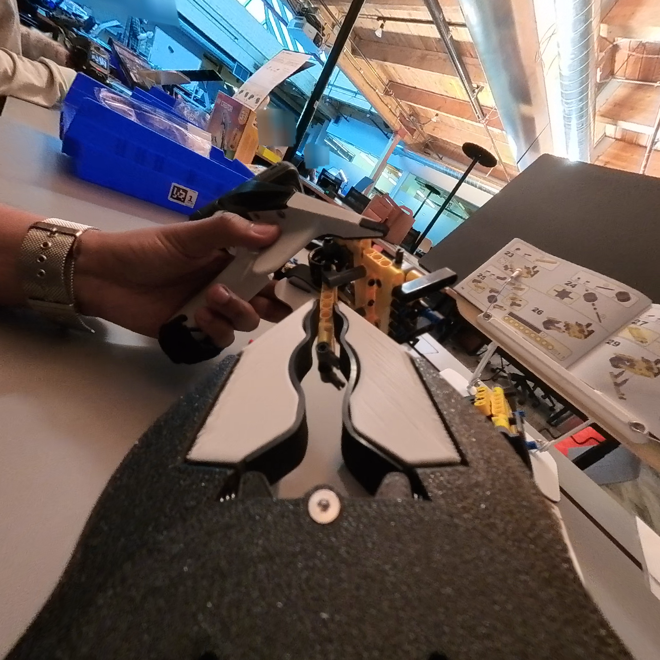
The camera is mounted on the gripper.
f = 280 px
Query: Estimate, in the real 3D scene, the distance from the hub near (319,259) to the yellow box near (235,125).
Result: 948 mm.
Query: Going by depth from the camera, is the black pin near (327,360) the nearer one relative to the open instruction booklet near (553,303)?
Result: Yes.
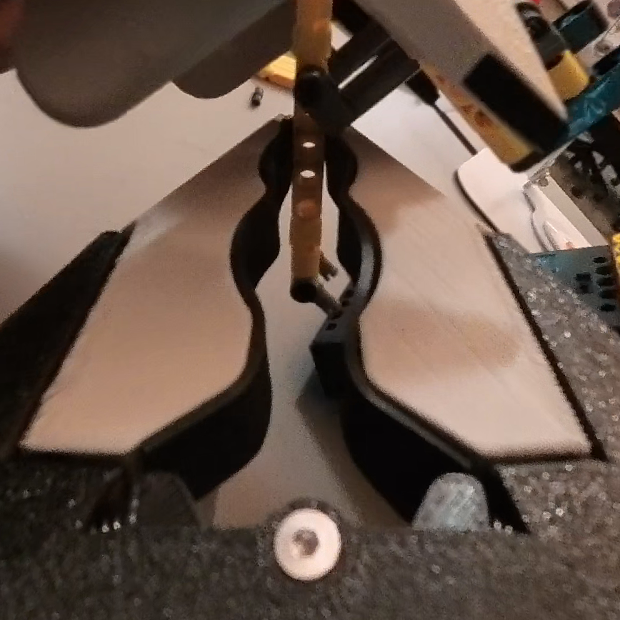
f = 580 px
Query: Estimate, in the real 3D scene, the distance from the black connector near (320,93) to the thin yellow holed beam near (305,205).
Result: 28 mm.
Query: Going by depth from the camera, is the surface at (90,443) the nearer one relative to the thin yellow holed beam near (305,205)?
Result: Yes.
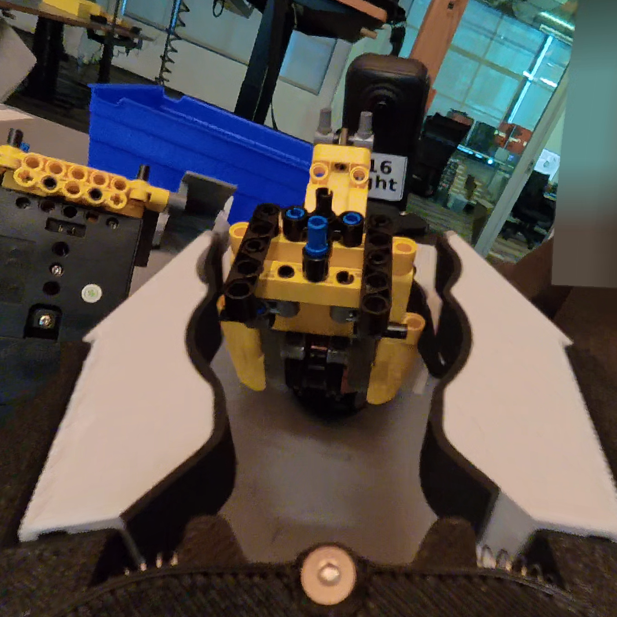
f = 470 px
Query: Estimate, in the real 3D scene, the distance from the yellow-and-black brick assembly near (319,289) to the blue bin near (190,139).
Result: 406 mm.
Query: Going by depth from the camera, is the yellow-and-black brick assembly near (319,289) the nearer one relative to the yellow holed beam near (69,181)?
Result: Yes.
